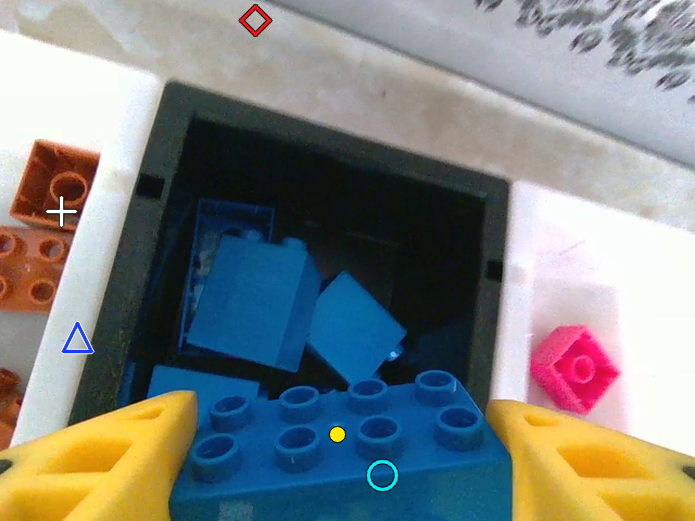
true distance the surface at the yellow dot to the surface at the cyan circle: 0.5 inches
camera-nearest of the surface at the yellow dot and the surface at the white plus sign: The surface at the yellow dot
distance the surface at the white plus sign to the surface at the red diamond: 5.5 inches
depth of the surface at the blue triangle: 4.3 inches
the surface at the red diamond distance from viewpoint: 8.9 inches
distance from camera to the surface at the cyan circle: 2.8 inches
